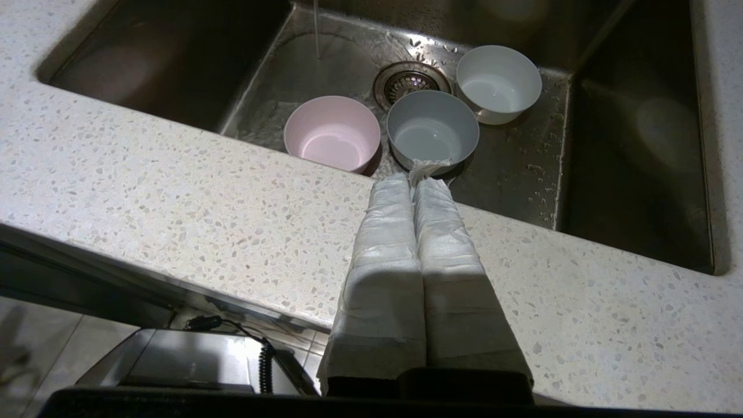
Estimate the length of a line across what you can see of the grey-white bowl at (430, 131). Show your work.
Actual span ≈ 12.1 cm
Opposite edges: (387, 123), (477, 140)
Apparent span = √((477 − 387)² + (140 − 123)²) = 92 px
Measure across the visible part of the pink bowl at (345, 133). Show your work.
Actual span ≈ 12.4 cm
Opposite edges: (289, 117), (379, 143)
Apparent span = √((379 − 289)² + (143 − 117)²) = 94 px
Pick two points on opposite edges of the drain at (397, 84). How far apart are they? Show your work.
Actual span ≈ 10.9 cm
Opposite edges: (373, 91), (440, 73)
Apparent span = √((440 − 373)² + (91 − 73)²) = 69 px
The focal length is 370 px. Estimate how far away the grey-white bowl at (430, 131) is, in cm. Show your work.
Depth = focal length × actual span / apparent span = 370 × 12.1 / 92 = 48.7 cm
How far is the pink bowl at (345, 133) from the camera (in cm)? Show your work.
Depth = focal length × actual span / apparent span = 370 × 12.4 / 94 = 48.8 cm
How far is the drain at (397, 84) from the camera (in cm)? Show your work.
Depth = focal length × actual span / apparent span = 370 × 10.9 / 69 = 58.4 cm
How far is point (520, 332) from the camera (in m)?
0.21
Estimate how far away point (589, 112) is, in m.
0.48
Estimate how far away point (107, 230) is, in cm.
23.2
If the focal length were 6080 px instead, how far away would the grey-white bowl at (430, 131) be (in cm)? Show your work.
Depth = focal length × actual span / apparent span = 6080 × 12.1 / 92 = 799.7 cm
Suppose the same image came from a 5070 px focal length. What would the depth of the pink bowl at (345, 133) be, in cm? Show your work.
Depth = focal length × actual span / apparent span = 5070 × 12.4 / 94 = 668.8 cm
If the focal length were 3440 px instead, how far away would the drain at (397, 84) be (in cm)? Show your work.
Depth = focal length × actual span / apparent span = 3440 × 10.9 / 69 = 543.4 cm
